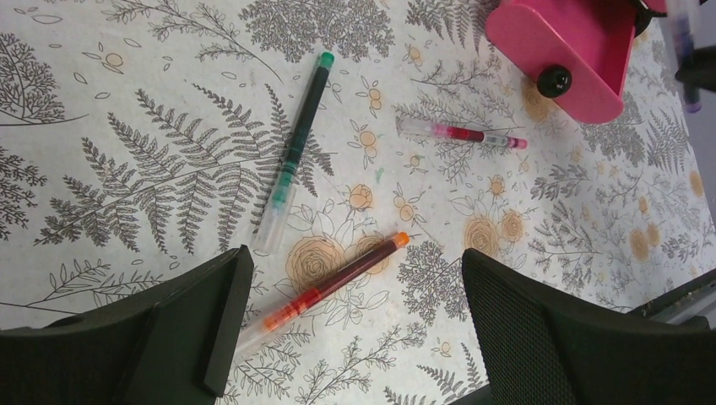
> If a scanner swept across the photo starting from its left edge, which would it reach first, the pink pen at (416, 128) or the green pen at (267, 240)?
the green pen
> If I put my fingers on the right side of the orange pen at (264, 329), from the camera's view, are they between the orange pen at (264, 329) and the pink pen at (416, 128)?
yes
